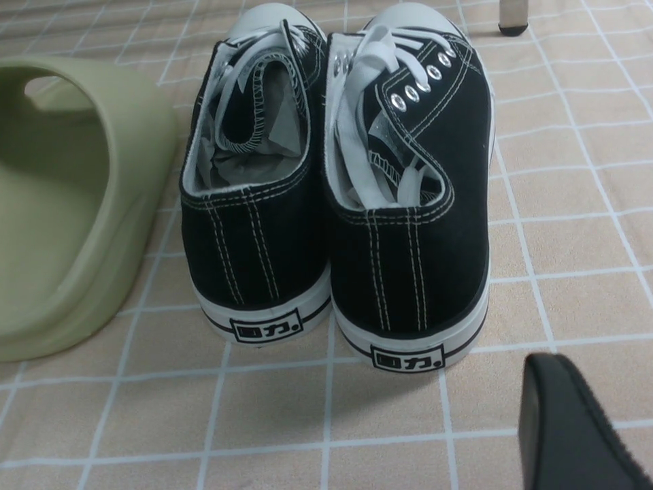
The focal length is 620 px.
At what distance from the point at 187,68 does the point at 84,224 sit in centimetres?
20.3

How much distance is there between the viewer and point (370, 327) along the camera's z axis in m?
0.242

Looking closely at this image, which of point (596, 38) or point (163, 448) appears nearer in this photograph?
point (163, 448)

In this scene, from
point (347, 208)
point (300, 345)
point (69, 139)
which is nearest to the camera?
point (347, 208)

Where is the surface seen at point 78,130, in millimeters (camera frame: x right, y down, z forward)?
(-155, -72, 403)

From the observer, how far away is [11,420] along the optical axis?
285 millimetres

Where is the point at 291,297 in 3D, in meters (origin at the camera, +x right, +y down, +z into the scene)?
(-0.015, 0.022, 0.262)

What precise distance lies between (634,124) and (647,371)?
175 mm

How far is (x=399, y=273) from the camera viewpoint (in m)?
0.221

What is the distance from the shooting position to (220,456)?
249 mm

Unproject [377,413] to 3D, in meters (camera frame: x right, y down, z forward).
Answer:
(0.021, 0.068, 0.248)

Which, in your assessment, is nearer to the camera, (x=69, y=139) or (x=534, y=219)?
(x=534, y=219)

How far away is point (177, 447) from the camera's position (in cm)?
25.6

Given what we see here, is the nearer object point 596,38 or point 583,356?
point 583,356

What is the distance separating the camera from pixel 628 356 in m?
0.243

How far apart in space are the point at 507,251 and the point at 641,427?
0.342ft

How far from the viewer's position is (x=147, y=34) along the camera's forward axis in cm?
58.1

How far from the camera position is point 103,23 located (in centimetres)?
62.0

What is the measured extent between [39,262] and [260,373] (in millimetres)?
145

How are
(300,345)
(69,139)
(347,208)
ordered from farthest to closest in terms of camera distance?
(69,139), (300,345), (347,208)

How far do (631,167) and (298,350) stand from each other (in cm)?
20.4

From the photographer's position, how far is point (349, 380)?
0.860 feet

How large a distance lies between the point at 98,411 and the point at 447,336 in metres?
0.157
